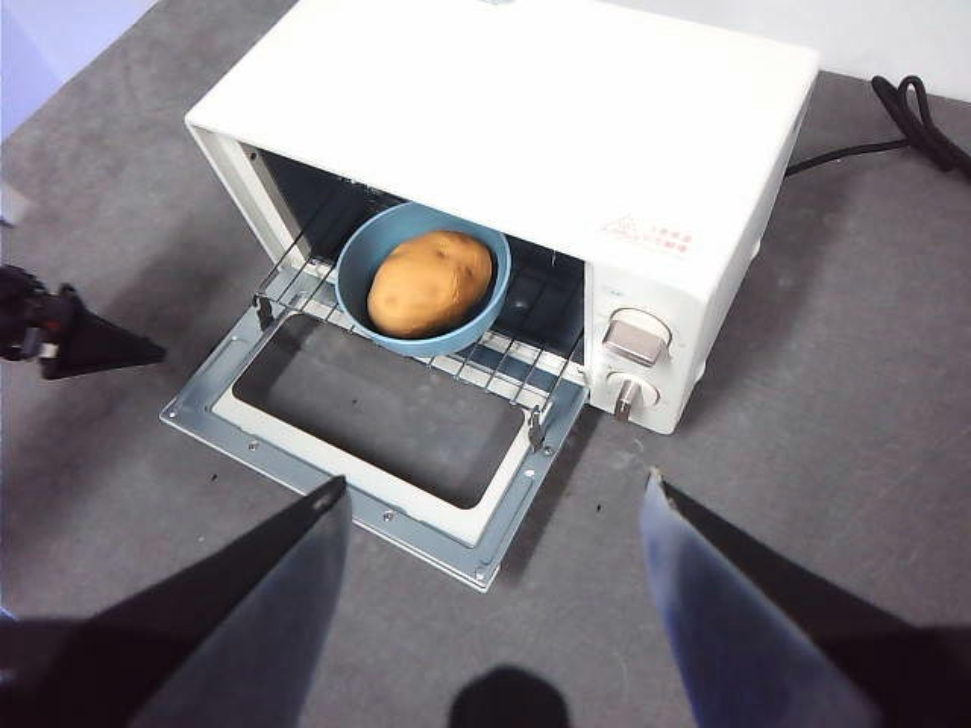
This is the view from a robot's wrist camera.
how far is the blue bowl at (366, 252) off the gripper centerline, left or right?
I need to move sideways to line up with the blue bowl at (366, 252), and the move is 8.9 cm left.
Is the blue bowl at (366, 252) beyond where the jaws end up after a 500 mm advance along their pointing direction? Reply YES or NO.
NO
